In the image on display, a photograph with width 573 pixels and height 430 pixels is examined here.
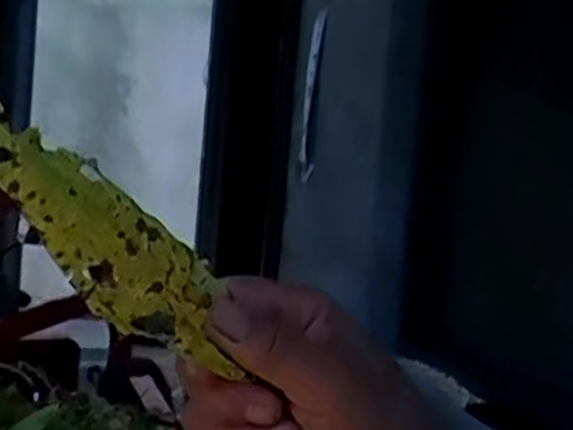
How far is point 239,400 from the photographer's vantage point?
0.953 feet

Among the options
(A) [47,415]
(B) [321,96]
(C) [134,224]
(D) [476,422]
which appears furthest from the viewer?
(B) [321,96]

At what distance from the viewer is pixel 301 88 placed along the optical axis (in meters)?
2.392

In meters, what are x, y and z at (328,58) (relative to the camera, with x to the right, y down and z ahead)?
(0.122, -0.450, 2.238)

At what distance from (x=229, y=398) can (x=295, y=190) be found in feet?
6.890

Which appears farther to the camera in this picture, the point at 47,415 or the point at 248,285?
the point at 47,415

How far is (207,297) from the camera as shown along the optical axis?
28.9 cm

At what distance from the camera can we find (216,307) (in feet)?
0.928

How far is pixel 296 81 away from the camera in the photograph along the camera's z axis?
7.956ft

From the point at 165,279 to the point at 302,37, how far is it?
2.226 meters

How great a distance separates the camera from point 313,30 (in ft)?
7.729

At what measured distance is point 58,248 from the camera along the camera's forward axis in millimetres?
250

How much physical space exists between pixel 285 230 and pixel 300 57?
0.544 meters

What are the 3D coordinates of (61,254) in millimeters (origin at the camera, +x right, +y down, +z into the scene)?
(-73, 13, 251)

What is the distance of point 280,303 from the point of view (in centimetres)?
30.4

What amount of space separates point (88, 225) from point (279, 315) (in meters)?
0.086

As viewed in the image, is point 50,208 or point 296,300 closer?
point 50,208

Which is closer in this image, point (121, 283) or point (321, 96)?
point (121, 283)

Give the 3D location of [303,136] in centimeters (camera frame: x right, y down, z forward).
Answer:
(5.2, -23.8, 236.0)

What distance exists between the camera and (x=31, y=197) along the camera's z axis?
0.792ft

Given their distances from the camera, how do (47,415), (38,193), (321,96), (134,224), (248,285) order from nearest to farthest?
1. (38,193)
2. (134,224)
3. (248,285)
4. (47,415)
5. (321,96)

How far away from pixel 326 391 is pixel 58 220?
12.1cm

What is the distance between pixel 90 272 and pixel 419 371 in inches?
61.34
